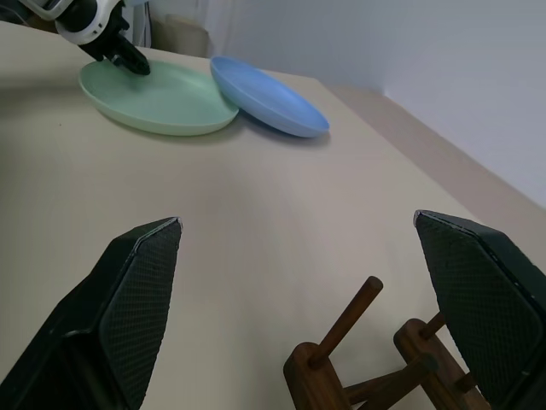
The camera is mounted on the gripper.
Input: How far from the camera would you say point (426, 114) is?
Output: 27.6 in
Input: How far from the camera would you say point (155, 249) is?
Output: 3.2 in
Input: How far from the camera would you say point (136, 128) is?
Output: 14.2 in
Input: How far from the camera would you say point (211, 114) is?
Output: 17.3 in
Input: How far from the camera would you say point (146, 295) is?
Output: 2.9 in
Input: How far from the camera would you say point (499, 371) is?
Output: 2.6 in
